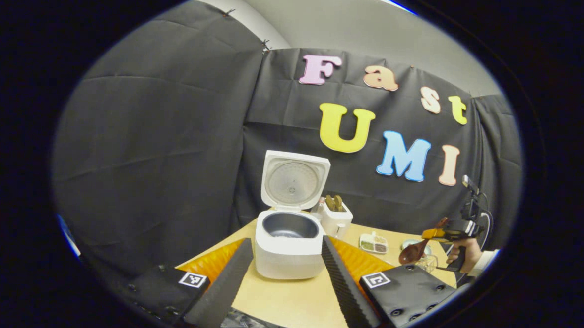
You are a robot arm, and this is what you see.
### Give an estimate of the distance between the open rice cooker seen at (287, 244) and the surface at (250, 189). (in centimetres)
Approximately 84.9 centimetres.

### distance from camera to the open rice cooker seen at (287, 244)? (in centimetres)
Looks like 38.1 centimetres.

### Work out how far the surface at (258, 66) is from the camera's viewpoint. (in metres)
1.097 metres from the camera.

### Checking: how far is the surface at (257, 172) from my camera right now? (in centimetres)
114.7 centimetres or so.

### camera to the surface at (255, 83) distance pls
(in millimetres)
Depth: 1129 millimetres.

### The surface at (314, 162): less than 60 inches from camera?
yes

